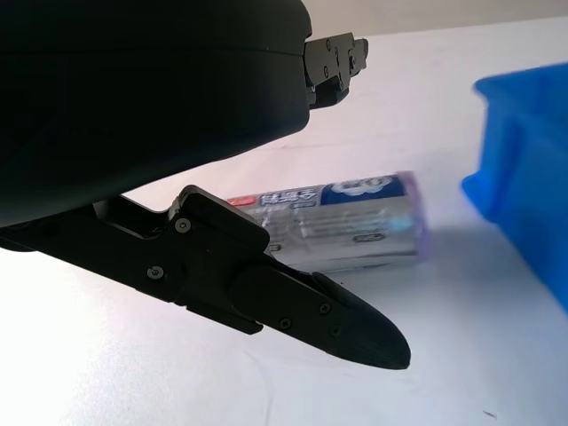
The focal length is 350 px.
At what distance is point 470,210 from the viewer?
0.728 ft

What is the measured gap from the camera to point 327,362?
0.175 m

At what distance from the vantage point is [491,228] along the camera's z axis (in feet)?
0.685

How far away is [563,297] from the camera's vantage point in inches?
6.53

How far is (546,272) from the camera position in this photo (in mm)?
172

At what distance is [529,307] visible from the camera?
17.3 centimetres
